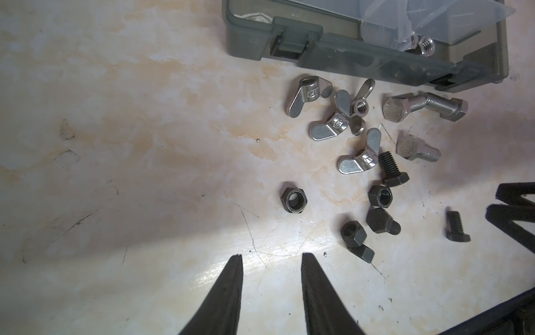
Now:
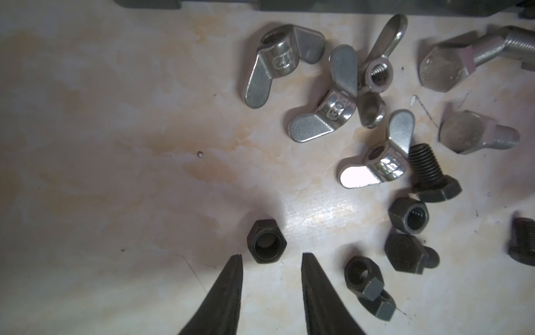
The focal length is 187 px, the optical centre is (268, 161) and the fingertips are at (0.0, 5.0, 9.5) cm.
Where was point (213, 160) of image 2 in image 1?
[265, 145]
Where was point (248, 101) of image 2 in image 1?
[290, 112]
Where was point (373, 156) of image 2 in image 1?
[358, 154]
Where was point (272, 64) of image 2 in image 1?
[306, 94]
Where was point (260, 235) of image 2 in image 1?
[292, 193]
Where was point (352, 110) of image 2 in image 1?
[347, 124]
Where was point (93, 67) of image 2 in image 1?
[207, 83]
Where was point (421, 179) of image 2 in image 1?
[386, 173]
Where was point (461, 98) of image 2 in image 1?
[407, 129]
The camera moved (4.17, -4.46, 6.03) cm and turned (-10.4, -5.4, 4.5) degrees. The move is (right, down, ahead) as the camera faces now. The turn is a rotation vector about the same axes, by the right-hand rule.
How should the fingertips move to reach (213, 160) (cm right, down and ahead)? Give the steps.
Match in image 1: (265, 145)
Lens distortion: small
With the camera's turn undone = (265, 145) rotated by (10.4, 5.4, -4.5) degrees = (280, 109)
Parallax in x = 280 - 213 = 67 px
Pixels from centre = 280 - 268 = 12 px
Depth = (focal length × move right - pixels from centre × move ahead) / parallax = (187 × 4.17 - 12 × 6.03) / 67 = (779.79 - 72.36) / 67 = 707.43 / 67 = 10.6 cm
Right of the camera = (x - centre x) × depth / focal length = (213 - 268) × 10.6 / 187 = -3.1 cm
Down from the camera = (y - centre y) × depth / focal length = (160 - 161) × 10.6 / 187 = -0.1 cm
Offset = (right, down, depth) - fingertips = (-3.1, -0.1, 10.6) - (0.0, 5.0, 9.5) = (-3.1, -5.1, 1.1) cm
Between the fingers? no
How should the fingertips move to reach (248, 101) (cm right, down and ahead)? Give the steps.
Match in image 1: (290, 112)
Lens distortion: small
With the camera's turn undone = (290, 112) rotated by (10.4, 5.4, -4.5) degrees = (305, 70)
Parallax in x = 305 - 248 = 57 px
Pixels from centre = 305 - 268 = 37 px
Depth = (focal length × move right - pixels from centre × move ahead) / parallax = (187 × 4.17 - 37 × 6.03) / 57 = (779.79 - 223.11) / 57 = 556.68 / 57 = 9.8 cm
Right of the camera = (x - centre x) × depth / focal length = (248 - 268) × 9.8 / 187 = -1.0 cm
Down from the camera = (y - centre y) × depth / focal length = (101 - 161) × 9.8 / 187 = -3.1 cm
Offset = (right, down, depth) - fingertips = (-1.0, -3.1, 9.8) - (0.0, 5.0, 9.5) = (-1.0, -8.1, 0.3) cm
Between the fingers? no
